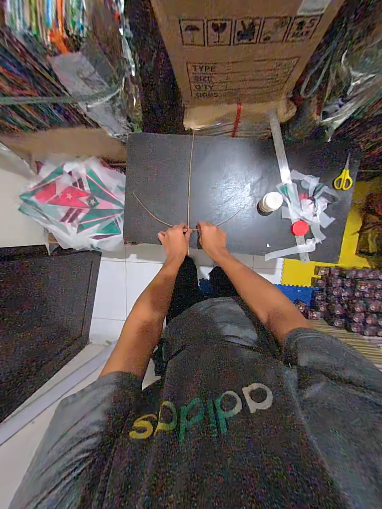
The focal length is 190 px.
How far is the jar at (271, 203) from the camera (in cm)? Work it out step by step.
Endpoints: (259, 213), (281, 194)
True size ≈ 9.6 cm
Size in pixels = √((281 − 259)² + (213 − 194)²) = 29 px
Depth = focal length × true size / size in pixels = 190 × 9.6 / 29 = 62.9 cm
